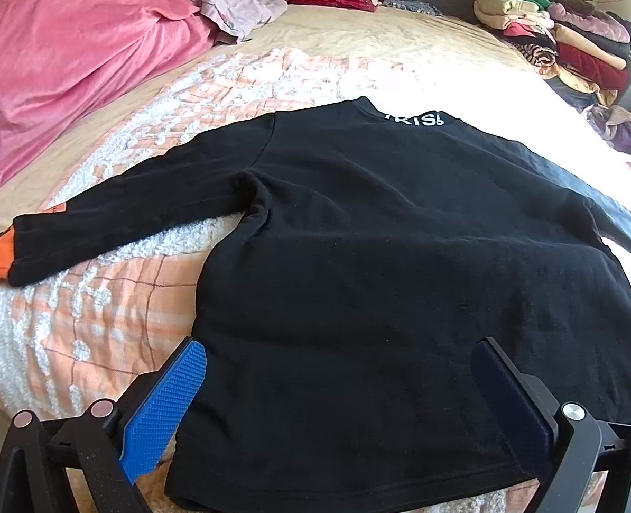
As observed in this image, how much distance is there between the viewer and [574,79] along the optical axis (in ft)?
3.625

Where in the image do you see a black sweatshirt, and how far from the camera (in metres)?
[389, 296], 0.220 metres

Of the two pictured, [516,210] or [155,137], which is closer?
[516,210]

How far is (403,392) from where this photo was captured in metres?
0.191

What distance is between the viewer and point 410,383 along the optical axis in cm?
19.4

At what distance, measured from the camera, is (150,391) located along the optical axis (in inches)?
3.04

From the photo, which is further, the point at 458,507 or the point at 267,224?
the point at 267,224

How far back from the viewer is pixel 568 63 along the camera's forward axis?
107.6 cm

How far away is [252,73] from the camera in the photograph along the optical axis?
509 mm

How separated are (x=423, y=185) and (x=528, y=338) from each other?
7.24 inches

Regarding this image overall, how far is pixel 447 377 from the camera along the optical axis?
0.195 metres

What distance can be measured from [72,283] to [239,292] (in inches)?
6.41

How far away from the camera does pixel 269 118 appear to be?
0.376 meters

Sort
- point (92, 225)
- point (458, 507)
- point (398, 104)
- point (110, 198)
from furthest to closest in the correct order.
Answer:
point (398, 104) → point (110, 198) → point (92, 225) → point (458, 507)

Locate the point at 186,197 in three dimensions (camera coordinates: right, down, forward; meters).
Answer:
(-0.120, -0.054, 0.283)

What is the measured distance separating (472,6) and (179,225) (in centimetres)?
214.3

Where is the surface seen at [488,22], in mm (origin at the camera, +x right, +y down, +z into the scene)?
(936, -1307, 1275)

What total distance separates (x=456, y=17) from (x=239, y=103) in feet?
6.033
